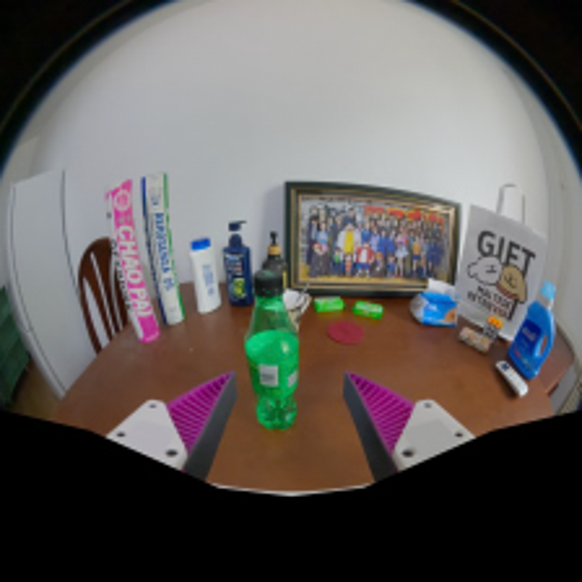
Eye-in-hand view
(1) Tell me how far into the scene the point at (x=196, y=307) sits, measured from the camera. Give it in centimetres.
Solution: about 64.9 cm
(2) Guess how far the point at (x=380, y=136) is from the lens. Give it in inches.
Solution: about 22.9 in
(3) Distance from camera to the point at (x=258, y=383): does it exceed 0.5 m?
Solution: nope
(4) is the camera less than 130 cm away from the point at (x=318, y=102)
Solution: yep
